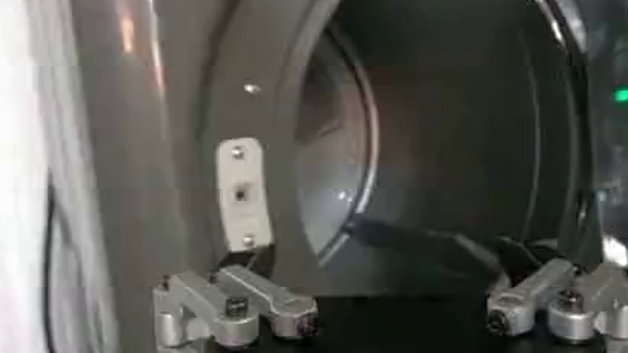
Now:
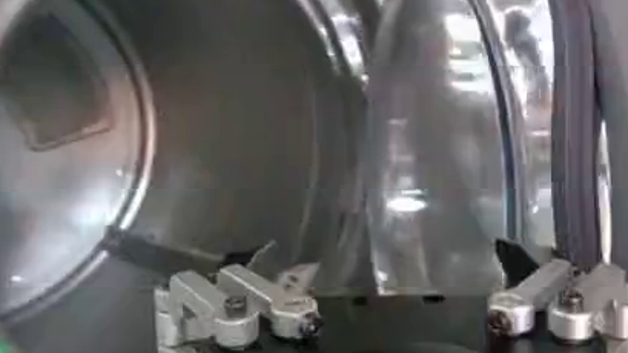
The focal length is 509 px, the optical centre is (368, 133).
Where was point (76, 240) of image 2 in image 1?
[323, 222]
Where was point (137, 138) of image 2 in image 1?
[363, 132]
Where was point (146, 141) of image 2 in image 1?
[371, 134]
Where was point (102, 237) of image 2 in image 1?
[343, 220]
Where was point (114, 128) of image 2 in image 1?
[345, 124]
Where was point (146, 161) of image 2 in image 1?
[372, 153]
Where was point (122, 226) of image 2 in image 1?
[357, 210]
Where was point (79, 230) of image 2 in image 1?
[324, 214]
